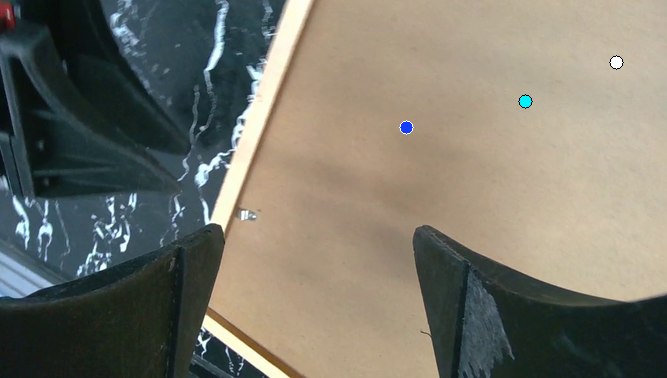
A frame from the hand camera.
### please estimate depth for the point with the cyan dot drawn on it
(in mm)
183 mm

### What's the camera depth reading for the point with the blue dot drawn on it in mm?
207 mm

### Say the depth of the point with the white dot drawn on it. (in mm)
164 mm

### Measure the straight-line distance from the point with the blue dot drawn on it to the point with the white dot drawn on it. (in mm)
105 mm

